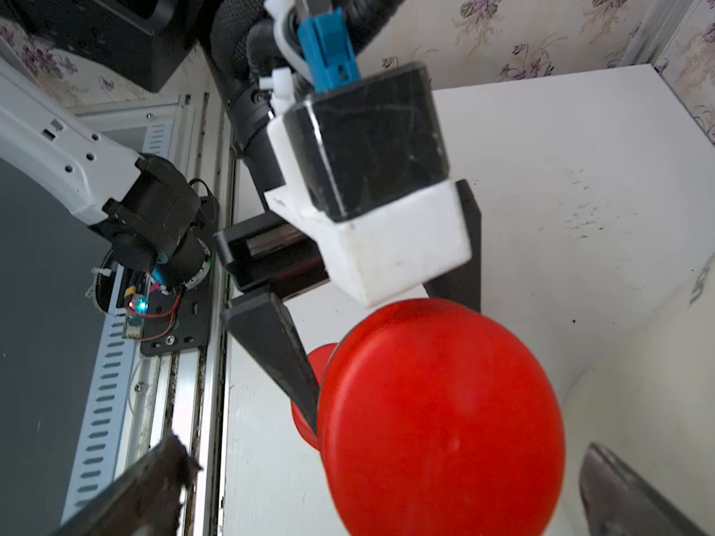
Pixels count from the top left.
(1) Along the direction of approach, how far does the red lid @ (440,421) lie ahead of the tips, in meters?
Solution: 0.006
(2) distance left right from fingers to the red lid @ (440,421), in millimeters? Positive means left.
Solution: -15
